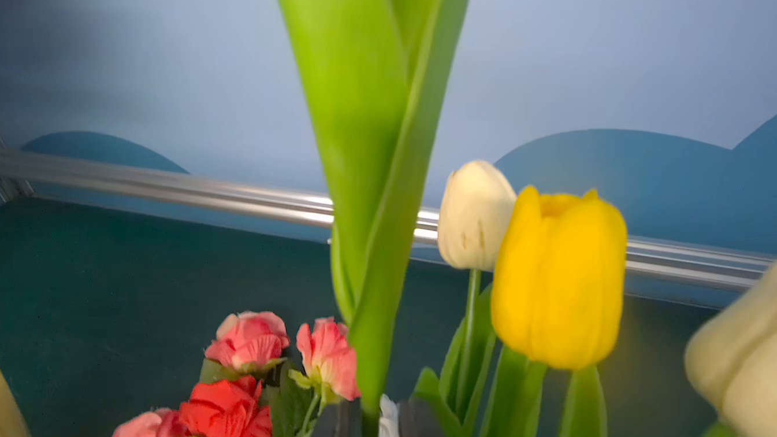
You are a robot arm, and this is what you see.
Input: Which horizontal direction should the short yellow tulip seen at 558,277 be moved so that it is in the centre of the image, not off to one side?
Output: left
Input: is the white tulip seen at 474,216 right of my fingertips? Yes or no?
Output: yes
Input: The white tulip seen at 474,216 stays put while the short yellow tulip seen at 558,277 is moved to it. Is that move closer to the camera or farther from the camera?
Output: farther
